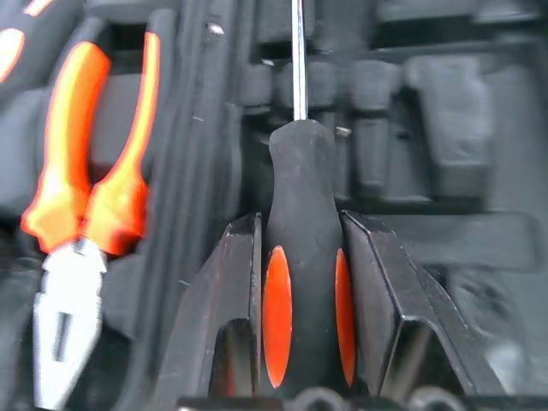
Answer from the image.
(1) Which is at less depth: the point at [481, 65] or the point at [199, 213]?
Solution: Should be the point at [199, 213].
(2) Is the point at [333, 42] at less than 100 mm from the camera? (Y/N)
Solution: N.
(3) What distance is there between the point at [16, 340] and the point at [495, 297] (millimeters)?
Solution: Straight line: 151 mm.
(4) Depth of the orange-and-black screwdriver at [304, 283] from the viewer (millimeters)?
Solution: The orange-and-black screwdriver at [304, 283] sits about 76 mm away.
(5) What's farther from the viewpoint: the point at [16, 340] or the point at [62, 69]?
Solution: The point at [62, 69], I'd say.
